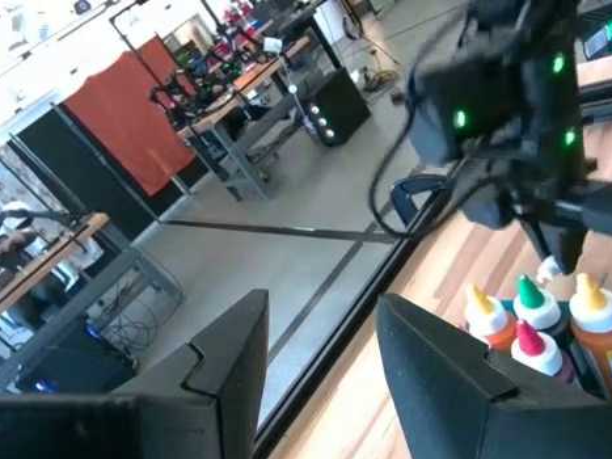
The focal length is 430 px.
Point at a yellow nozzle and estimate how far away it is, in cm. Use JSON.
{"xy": [587, 289], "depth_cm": 27.8}
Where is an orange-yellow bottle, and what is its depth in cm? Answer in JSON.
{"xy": [602, 320], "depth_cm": 26.7}
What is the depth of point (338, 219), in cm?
268.5
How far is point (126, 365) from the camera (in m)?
2.798
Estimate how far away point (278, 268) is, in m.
2.676
